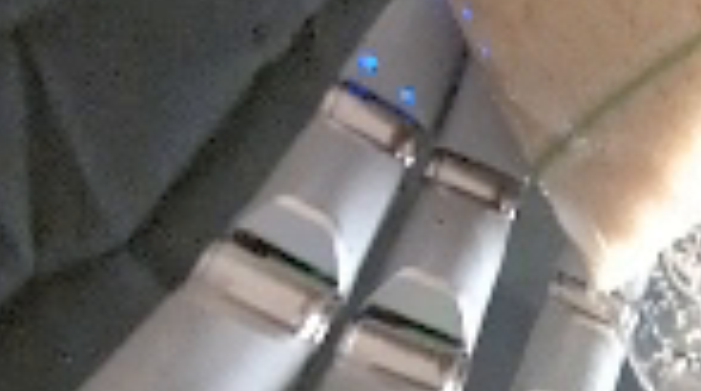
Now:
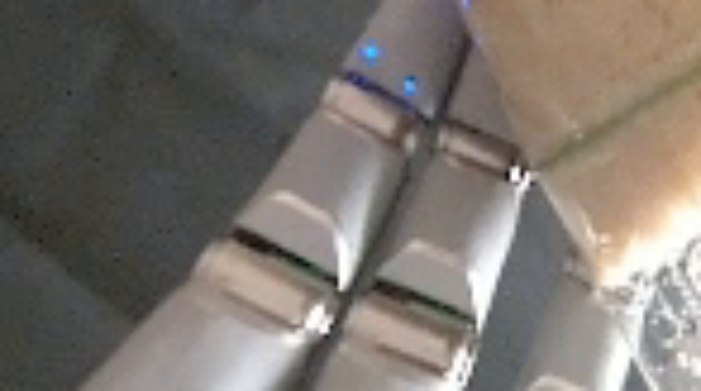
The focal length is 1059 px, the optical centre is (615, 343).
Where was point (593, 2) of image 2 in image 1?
moved
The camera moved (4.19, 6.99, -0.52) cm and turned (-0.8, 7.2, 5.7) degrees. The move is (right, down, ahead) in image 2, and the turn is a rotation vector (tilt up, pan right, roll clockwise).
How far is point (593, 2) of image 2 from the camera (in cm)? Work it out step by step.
In image 1: it moved, so can't triangulate
Depth ~ 10.3 cm
